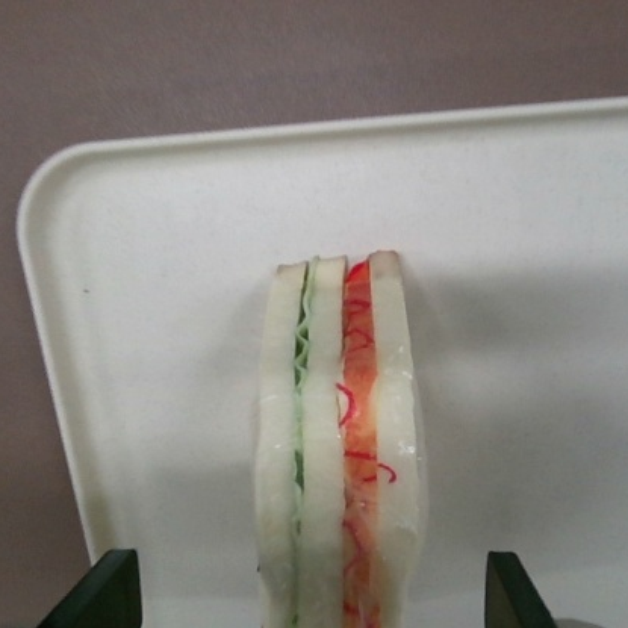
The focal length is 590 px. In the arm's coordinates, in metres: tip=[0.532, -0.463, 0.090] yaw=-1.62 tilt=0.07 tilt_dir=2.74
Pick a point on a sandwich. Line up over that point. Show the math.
Sandwich: pixel (341, 483)
Where the gripper would land: (317, 558)
Gap right in the picture ≈ 0.006 m
Gap up in the picture ≈ 0.018 m
Picture right, in the arm's axes = (cos(yaw), sin(yaw)) = (cos(-1.62), sin(-1.62)) = (-0.049, -0.999)
Picture up, in the arm's axes = (-sin(yaw), cos(yaw)) = (0.999, -0.049)
Move = gap right × picture right + gap up × picture up = 0.006 × (-0.049, -0.999) + 0.018 × (0.999, -0.049) = (0.018, -0.007) m
New position = tip + move = (0.532, -0.463) + (0.018, -0.007) = (0.550, -0.470) m
Distance to move = √(0.018² + (-0.007)²) = 0.019 m
Lined up before moving (within 0.02 m)? 0.019 < 0.02, so yes
